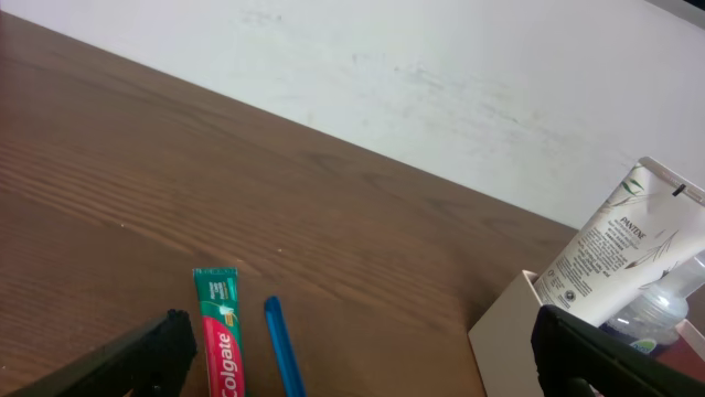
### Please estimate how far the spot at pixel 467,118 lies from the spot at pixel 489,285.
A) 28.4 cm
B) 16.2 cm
A) 28.4 cm

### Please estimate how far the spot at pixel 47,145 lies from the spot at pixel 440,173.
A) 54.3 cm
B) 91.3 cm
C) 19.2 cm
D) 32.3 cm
A) 54.3 cm

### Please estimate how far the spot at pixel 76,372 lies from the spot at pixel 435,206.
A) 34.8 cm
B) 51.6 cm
B) 51.6 cm

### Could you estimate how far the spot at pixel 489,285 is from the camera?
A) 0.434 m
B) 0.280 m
A) 0.434 m

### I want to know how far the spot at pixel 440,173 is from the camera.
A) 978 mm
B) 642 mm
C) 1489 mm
B) 642 mm

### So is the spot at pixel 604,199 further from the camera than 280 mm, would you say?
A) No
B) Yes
B) Yes

